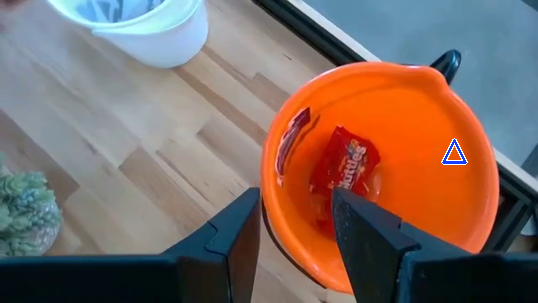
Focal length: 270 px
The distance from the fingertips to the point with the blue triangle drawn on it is 6.8 in.
